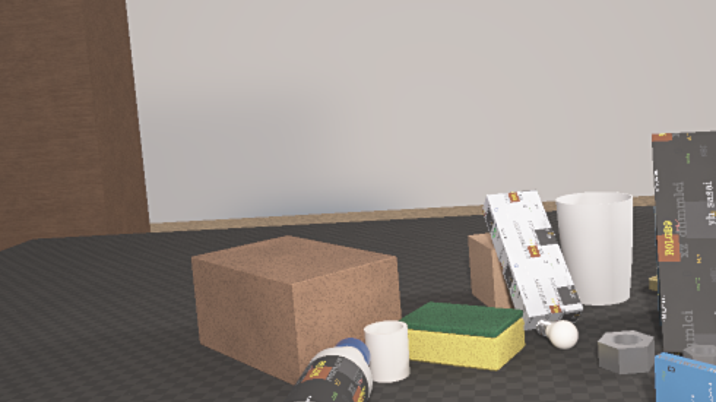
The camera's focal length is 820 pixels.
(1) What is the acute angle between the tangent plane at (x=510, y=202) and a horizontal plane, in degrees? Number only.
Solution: 45
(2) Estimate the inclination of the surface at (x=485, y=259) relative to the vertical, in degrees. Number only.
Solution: 0
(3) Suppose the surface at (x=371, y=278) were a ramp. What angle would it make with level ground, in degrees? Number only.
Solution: 90
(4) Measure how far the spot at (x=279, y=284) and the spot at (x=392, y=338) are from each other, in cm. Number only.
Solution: 9.8
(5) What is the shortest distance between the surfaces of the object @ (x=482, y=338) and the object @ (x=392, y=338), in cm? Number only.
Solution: 1.4
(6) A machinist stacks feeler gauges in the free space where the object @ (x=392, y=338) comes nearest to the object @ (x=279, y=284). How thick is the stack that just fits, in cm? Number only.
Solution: 1.5
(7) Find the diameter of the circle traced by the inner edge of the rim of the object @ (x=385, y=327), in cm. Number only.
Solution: 2.8
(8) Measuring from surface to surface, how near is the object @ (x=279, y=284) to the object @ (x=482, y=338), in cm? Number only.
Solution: 0.6
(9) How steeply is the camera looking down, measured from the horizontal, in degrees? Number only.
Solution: 9
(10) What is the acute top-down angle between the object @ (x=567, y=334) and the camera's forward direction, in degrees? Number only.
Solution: 24
